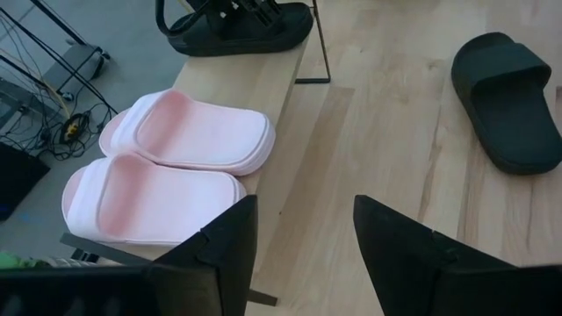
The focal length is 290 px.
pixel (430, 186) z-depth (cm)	39
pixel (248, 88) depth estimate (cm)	39
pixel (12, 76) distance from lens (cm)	216
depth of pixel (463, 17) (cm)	52
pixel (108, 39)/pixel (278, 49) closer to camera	pixel (278, 49)
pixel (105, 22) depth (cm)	286
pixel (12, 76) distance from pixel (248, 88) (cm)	274
